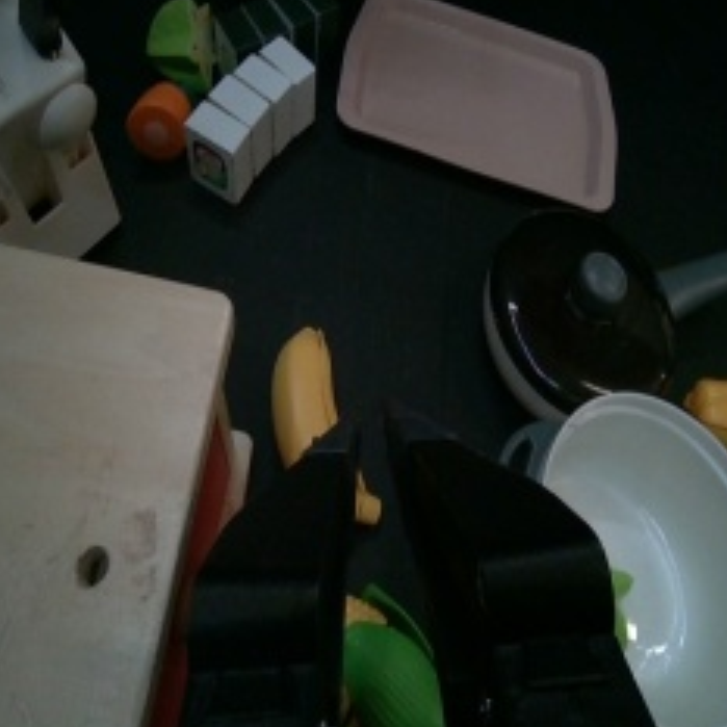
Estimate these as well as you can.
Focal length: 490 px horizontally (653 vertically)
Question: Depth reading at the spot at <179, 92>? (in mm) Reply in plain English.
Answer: Roughly 429 millimeters from the viewpoint.

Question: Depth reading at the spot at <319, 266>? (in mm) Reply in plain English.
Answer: Roughly 421 millimeters from the viewpoint.

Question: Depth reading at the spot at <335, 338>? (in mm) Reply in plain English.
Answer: Roughly 396 millimeters from the viewpoint.

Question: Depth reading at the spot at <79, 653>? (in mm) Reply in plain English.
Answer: Roughly 145 millimeters from the viewpoint.

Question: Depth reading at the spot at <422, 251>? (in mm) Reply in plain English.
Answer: Roughly 440 millimeters from the viewpoint.

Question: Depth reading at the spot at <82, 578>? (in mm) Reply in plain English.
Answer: Roughly 153 millimeters from the viewpoint.

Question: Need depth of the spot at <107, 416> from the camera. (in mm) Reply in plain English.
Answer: 172 millimeters.

